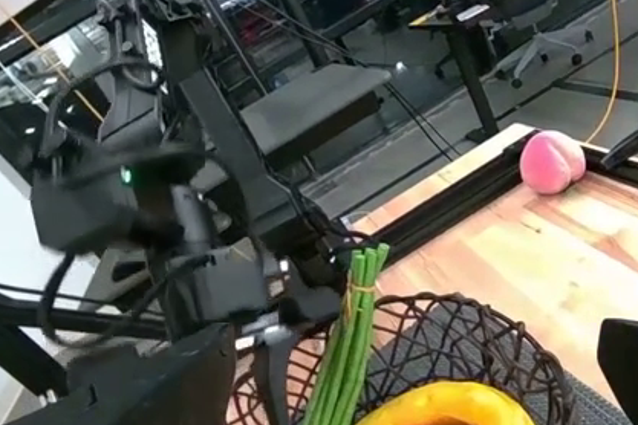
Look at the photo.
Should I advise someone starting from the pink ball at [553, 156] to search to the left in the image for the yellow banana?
yes
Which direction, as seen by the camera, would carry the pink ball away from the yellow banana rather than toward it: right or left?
right
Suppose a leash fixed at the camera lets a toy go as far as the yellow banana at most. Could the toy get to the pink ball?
no
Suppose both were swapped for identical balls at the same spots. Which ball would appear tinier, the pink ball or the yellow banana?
the pink ball
